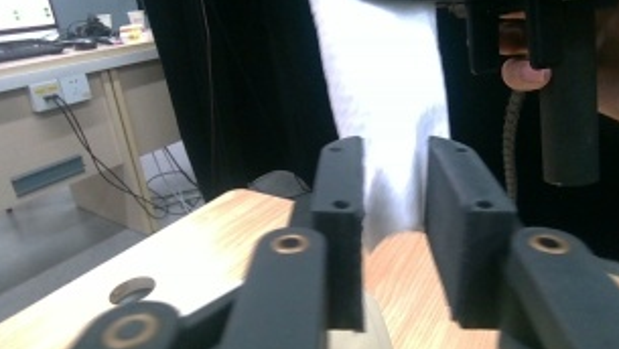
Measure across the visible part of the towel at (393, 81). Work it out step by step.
Actual span: about 3.4 cm
Endpoints: (328, 95), (442, 72)
Apparent span = sqrt((442 - 328)^2 + (95 - 72)^2) = 116 px
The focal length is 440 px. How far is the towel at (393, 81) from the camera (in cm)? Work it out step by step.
Distance = focal length * actual span / apparent span = 440 * 3.4 / 116 = 12.9 cm
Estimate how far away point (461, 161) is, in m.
0.093
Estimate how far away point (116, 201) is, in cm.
175.1
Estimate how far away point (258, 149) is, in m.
1.661
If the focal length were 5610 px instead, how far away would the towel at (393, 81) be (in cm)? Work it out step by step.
Distance = focal length * actual span / apparent span = 5610 * 3.4 / 116 = 164.4 cm
